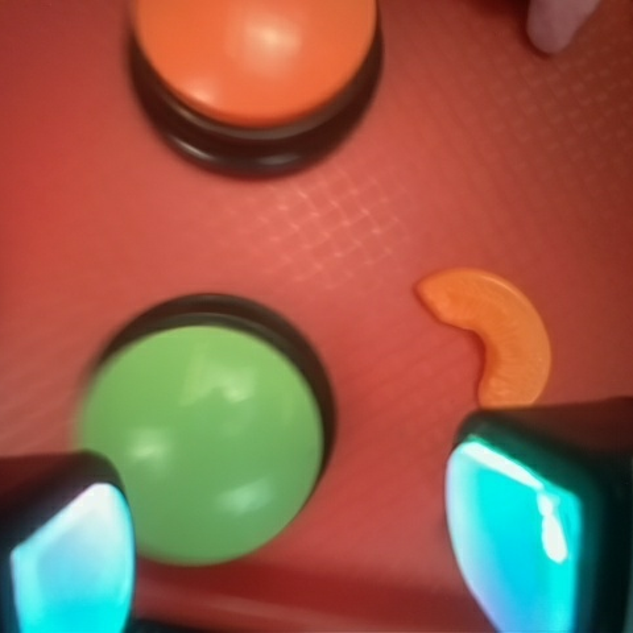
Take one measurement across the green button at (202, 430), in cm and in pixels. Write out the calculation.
Actual span ≈ 7.0 cm
Edge pixels: (146, 335), (267, 541)
Span in the image = √((267 - 146)² + (541 - 335)²) = 239 px
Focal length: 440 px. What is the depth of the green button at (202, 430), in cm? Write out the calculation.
Distance = focal length × actual span / span in the image = 440 × 7.0 / 239 = 12.9 cm
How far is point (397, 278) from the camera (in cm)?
15.8
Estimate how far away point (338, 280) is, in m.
0.157
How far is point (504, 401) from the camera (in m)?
0.155
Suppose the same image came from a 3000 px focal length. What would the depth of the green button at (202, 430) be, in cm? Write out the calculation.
Distance = focal length × actual span / span in the image = 3000 × 7.0 / 239 = 87.9 cm
